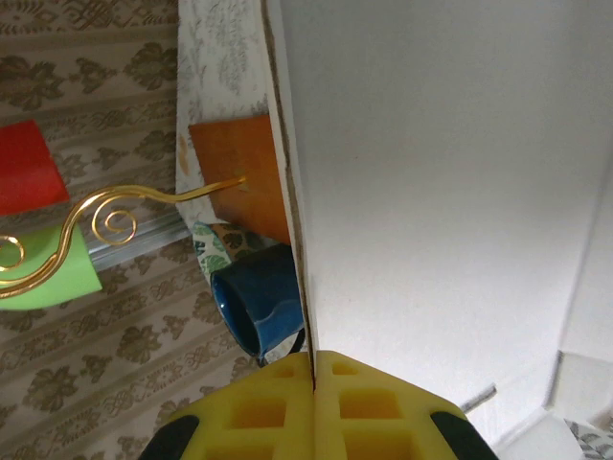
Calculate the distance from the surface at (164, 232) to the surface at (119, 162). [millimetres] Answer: I get 209mm.
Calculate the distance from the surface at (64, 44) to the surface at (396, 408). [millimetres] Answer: I get 463mm.
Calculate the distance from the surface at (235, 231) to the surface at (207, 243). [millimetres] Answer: I get 74mm.
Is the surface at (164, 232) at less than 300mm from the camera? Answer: Nope.
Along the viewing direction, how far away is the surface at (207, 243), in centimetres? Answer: Maybe 47.9cm.
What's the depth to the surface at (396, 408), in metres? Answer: 0.067m, roughly.
